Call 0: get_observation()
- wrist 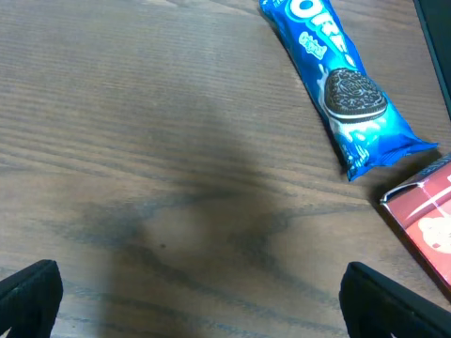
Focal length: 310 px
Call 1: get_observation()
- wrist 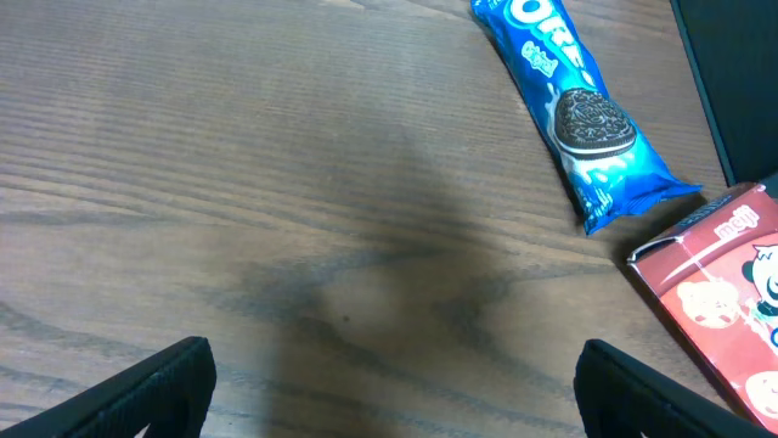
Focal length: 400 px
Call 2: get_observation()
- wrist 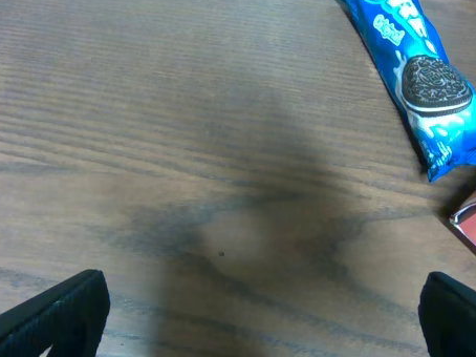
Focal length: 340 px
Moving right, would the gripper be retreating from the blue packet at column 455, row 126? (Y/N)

N

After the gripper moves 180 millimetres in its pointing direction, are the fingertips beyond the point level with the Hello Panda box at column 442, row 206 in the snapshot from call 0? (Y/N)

Y

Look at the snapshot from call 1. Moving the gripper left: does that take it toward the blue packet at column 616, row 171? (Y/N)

N

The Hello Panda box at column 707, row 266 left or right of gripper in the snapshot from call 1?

right

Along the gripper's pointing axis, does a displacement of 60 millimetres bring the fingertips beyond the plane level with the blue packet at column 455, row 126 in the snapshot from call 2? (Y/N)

N

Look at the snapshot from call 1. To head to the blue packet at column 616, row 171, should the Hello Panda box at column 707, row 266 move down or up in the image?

up

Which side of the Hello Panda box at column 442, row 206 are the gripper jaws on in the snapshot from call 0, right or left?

left

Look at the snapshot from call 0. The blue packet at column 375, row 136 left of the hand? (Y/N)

N

